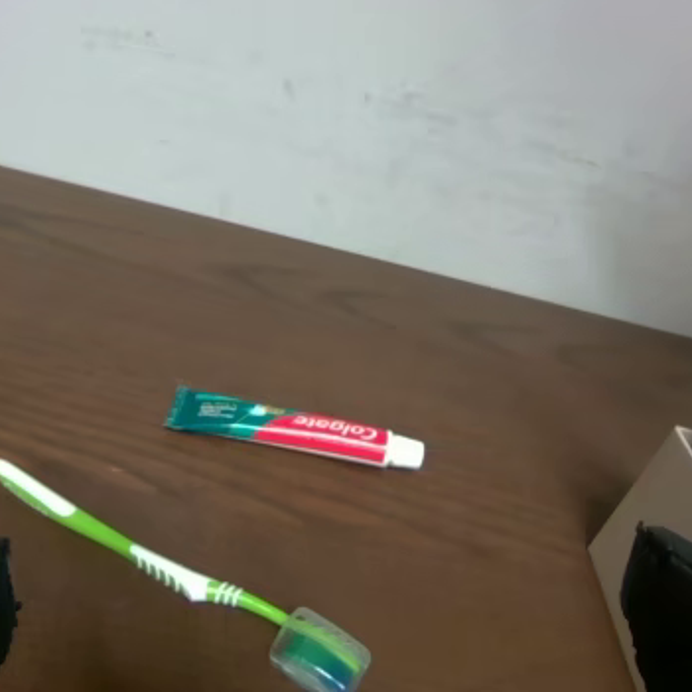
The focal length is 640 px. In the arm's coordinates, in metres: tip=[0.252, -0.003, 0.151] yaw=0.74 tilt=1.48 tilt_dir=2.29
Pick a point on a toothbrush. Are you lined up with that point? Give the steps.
Toothbrush: at (322, 655)
Spot straight below the gripper: below the picture
Error right in the picture ~ 0.050 m
Error up in the picture ~ 0.086 m
Picture right, in the arm's axes = (cos(yaw), sin(yaw)) = (cos(0.74), sin(0.74)) = (0.738, 0.674)
Picture up, in the arm's axes = (-sin(yaw), cos(yaw)) = (-0.674, 0.738)
Move = error right * picture right + error up * picture up = 0.050 * (0.738, 0.674) + 0.086 * (-0.674, 0.738) = (-0.021, 0.097) m
Target = tip + move = (0.252, -0.003) + (-0.021, 0.097) = (0.231, 0.094) m
Length of the move = sqrt((-0.021)**2 + 0.097**2) = 0.099 m
Lined up (within 0.02 m)? 0.099 >= 0.02, so no
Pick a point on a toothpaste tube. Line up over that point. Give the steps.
Toothpaste tube: at (215, 415)
Spot straight below the gripper: below the picture
Error right in the picture ~ -0.009 m
Error up in the picture ~ 0.223 m
Picture right, in the arm's axes = (cos(yaw), sin(yaw)) = (cos(0.74), sin(0.74)) = (0.738, 0.674)
Picture up, in the arm's axes = (-sin(yaw), cos(yaw)) = (-0.674, 0.738)
Move = error right * picture right + error up * picture up = -0.009 * (0.738, 0.674) + 0.223 * (-0.674, 0.738) = (-0.157, 0.159) m
Target = tip + move = (0.252, -0.003) + (-0.157, 0.159) = (0.095, 0.156) m
Length of the move = sqrt((-0.157)**2 + 0.159**2) = 0.223 m
Lined up already (within 0.02 m)? 0.223 >= 0.02, so no
